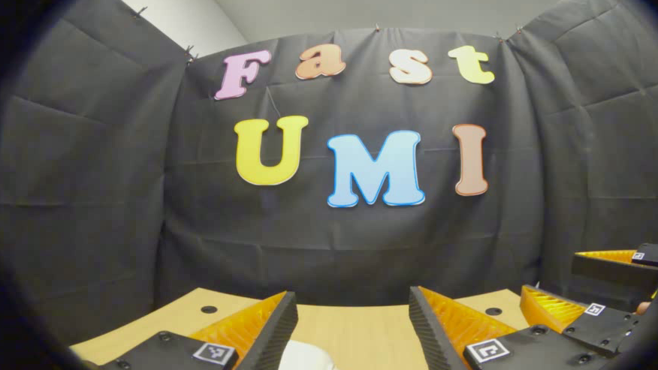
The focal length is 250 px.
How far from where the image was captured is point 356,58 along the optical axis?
1.105m

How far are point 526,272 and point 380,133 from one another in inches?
43.31

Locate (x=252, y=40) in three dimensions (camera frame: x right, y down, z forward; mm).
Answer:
(-1003, -2015, 2359)

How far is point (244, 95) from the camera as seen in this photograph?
1190 millimetres

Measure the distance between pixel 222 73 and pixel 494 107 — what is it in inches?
61.69

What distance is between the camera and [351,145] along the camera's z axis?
1061 millimetres

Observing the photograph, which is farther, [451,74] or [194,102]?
[194,102]

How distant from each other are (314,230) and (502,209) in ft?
2.916

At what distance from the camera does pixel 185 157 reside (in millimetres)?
1226

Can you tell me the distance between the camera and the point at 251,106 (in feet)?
3.853

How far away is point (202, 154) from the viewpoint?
1204 mm

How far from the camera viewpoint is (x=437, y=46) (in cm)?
101.3

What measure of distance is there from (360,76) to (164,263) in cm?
167.3

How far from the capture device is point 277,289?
3.461 feet

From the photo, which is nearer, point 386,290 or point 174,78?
point 386,290

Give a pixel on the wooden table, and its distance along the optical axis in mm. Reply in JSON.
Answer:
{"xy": [360, 332], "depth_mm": 593}

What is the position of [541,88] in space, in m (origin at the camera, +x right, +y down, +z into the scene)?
(1.114, -0.597, 0.794)
